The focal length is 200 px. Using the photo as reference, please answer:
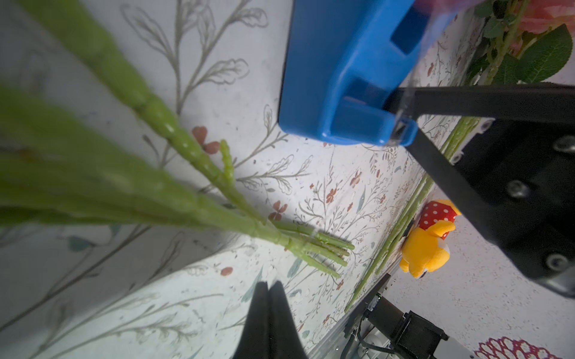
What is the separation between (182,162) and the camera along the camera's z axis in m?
0.071

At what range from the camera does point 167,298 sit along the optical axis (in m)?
0.090

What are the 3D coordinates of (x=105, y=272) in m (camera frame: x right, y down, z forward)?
(-0.057, 0.030, 0.068)

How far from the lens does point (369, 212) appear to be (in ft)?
0.756

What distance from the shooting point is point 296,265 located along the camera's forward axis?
16.2 centimetres

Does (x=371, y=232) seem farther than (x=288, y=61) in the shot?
Yes

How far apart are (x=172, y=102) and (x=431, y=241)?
585 millimetres

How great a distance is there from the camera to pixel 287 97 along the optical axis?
0.085m

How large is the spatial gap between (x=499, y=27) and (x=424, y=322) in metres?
0.485

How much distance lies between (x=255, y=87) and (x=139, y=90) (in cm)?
3.9

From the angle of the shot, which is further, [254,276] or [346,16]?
[254,276]

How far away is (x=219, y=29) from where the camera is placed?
0.203ft

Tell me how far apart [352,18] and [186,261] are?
0.349ft

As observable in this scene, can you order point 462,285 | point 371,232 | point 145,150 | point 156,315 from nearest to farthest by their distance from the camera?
point 145,150 < point 156,315 < point 371,232 < point 462,285

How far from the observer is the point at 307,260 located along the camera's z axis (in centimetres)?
14.0

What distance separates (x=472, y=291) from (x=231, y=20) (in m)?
0.793

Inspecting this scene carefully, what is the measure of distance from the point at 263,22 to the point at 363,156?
0.128 metres

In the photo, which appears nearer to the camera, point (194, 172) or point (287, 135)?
point (194, 172)

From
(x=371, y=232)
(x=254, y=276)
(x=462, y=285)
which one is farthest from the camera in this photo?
(x=462, y=285)

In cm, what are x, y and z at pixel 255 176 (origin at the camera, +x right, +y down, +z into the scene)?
(-0.9, -0.1, 9.6)

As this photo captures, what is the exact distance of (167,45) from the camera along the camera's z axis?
0.183 feet

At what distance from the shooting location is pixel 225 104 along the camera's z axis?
0.072 metres

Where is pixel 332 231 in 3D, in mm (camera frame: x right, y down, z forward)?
(54, 45, 183)
